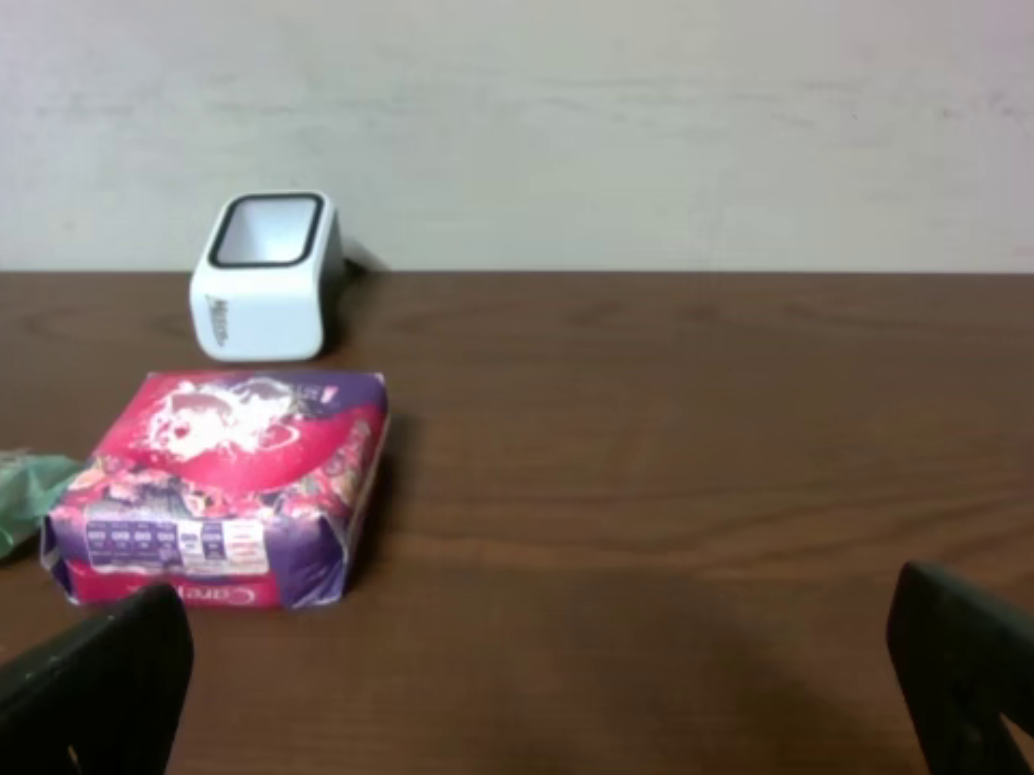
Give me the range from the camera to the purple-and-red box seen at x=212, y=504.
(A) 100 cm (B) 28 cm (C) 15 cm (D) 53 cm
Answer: B
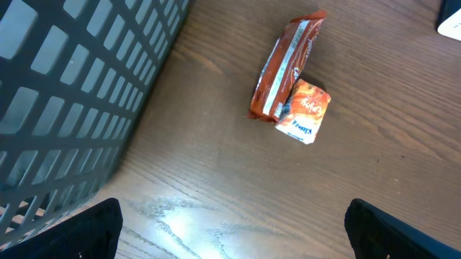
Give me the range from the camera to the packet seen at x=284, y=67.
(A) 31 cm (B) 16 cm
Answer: A
